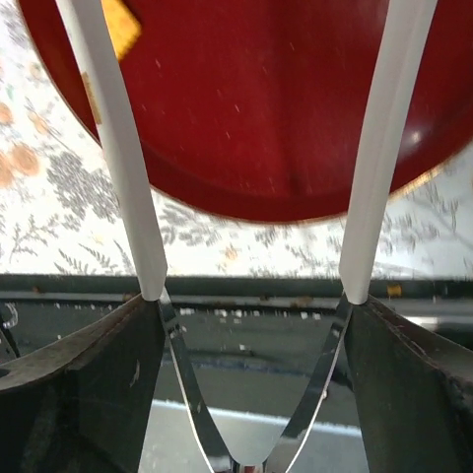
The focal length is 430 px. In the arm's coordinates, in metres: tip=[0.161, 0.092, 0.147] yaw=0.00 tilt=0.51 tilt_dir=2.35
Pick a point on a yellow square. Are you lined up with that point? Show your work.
Yellow square: at (122, 25)
Where the gripper would land: (339, 163)
Gap right in the picture ~ -0.138 m
Gap up in the picture ~ 0.076 m
Picture right, in the arm's axes = (cos(yaw), sin(yaw)) = (cos(0.00), sin(0.00)) = (1.000, 0.000)
Picture up, in the arm's axes = (-sin(yaw), cos(yaw)) = (0.000, 1.000)
Move = gap right * picture right + gap up * picture up = -0.138 * (1.000, 0.000) + 0.076 * (0.000, 1.000) = (-0.138, 0.076) m
Goal = tip + move = (0.161, 0.092) + (-0.138, 0.076) = (0.023, 0.168) m
Distance to move = sqrt((-0.138)**2 + 0.076**2) = 0.158 m
Lined up (within 0.02 m)? 0.158 >= 0.02, so no
